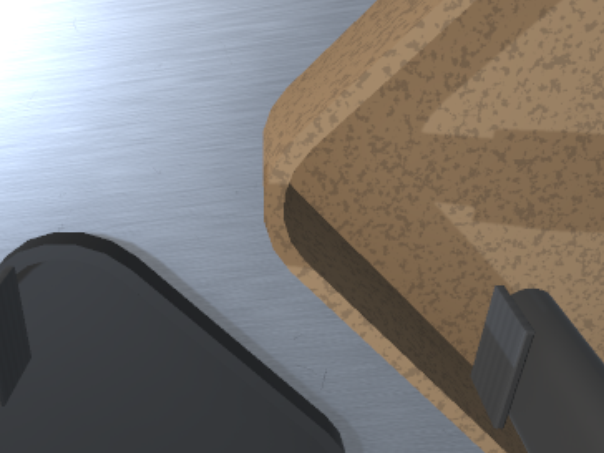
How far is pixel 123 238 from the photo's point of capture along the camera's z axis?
0.239 meters

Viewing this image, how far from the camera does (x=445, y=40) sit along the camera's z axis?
213mm

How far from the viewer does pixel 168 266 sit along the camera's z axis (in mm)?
245

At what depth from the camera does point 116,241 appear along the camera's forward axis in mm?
239

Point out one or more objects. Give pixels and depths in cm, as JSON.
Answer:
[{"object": "tray", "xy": [135, 438], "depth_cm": 28.0}]

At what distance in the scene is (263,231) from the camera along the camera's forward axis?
242 mm

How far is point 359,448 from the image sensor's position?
0.295 metres

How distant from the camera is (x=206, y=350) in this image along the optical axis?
0.261 metres

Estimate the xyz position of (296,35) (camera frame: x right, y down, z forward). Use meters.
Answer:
(-0.003, -0.068, 0.211)

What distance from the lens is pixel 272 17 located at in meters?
0.208
